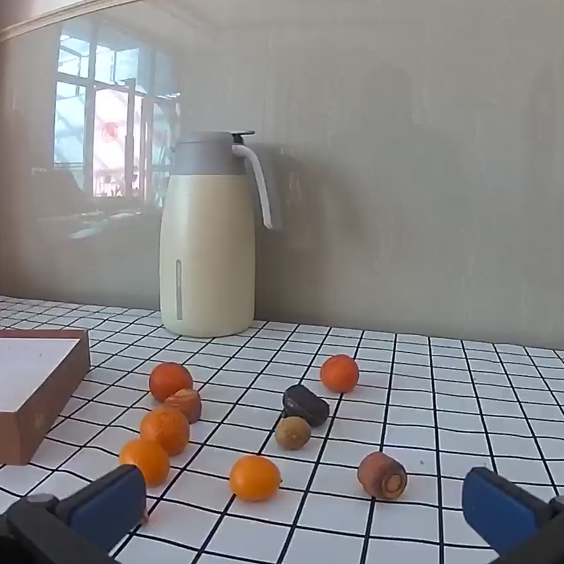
(1) If this were one lens of a stereo pair, which would show the larger disparity between left and right images: the cream thermos jug at (210, 215) or the brownish round fruit at (385, 478)?
Solution: The brownish round fruit.
(2) If x-coordinates increased from the right edge toward the left edge, would the brownish round fruit at (385, 478) have a lower x-coordinate than the cream thermos jug at (210, 215)?
Solution: Yes.
(3) Rotate the picture so its left edge becomes the top. Is the cream thermos jug at (210, 215) now below or above the brownish round fruit at (385, 478)?
Solution: Above.
(4) If pixels are streamed from the bottom row upward, does the brownish round fruit at (385, 478) arrive before the cream thermos jug at (210, 215)?
Solution: Yes.
(5) Which of the brownish round fruit at (385, 478) or the cream thermos jug at (210, 215) has the larger y coordinate if y increases upward in the image?
Solution: The cream thermos jug.
